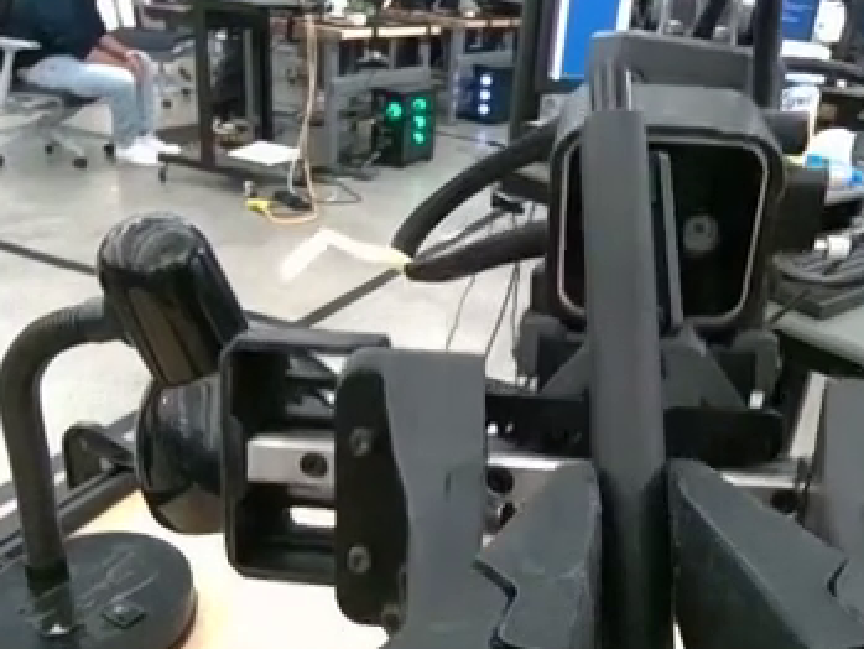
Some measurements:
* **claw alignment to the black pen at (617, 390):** left by 0.1 centimetres, up by 1.3 centimetres
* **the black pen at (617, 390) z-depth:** 10.7 centimetres
